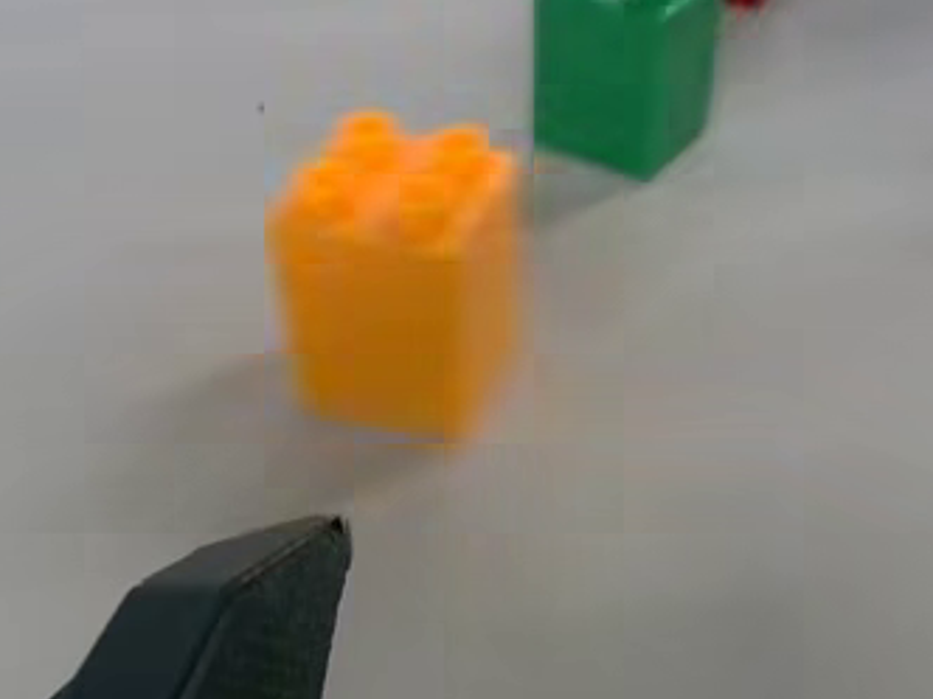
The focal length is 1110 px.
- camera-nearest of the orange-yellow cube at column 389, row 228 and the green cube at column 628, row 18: The orange-yellow cube
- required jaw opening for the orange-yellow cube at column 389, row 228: 4.1 centimeters
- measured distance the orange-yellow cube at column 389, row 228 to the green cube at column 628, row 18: 9.6 centimeters
